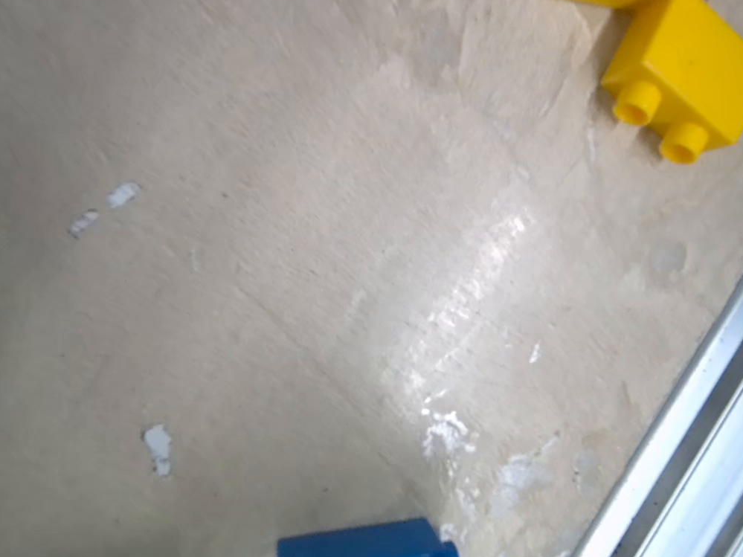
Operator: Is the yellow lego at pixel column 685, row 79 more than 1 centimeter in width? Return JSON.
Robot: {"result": true}
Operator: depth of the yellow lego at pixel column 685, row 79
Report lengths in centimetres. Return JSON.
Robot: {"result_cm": 11.2}
